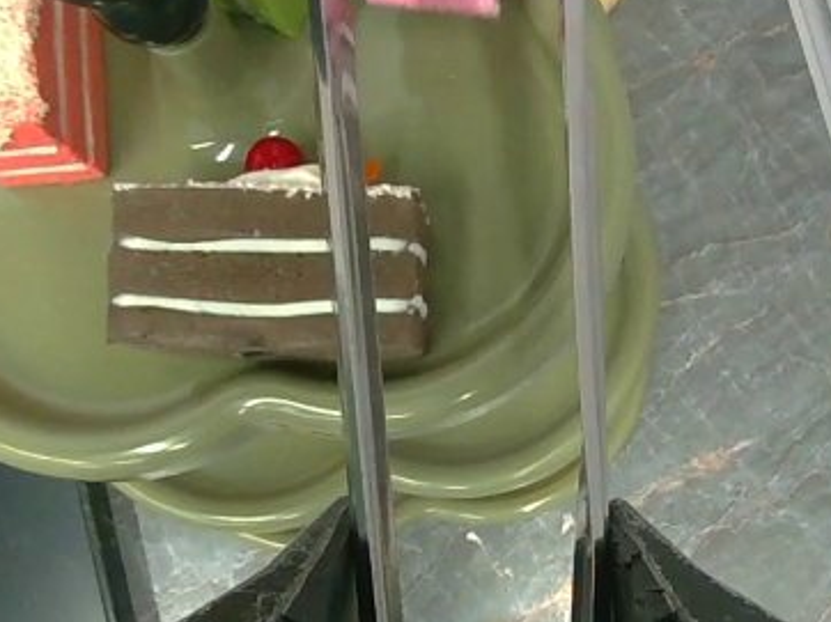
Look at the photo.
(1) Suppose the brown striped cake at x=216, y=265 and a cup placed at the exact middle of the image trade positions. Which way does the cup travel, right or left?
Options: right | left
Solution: left
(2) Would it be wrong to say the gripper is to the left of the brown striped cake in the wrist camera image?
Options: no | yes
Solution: yes
